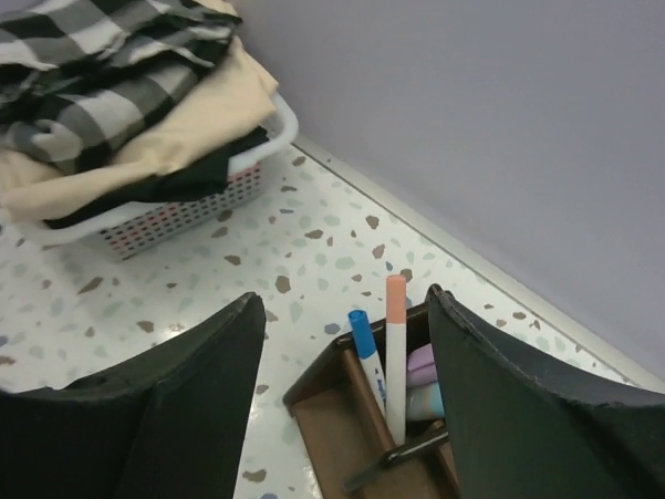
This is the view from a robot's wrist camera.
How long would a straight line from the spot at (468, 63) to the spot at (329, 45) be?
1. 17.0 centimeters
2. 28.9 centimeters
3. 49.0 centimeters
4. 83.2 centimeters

1

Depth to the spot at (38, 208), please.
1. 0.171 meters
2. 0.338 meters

2

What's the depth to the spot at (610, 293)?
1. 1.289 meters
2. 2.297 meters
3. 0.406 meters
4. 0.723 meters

3

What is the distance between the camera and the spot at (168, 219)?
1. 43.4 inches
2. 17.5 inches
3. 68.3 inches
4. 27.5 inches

2

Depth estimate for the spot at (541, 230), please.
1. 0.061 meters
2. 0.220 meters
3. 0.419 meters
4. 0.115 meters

3

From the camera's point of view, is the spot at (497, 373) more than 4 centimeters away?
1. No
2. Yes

2

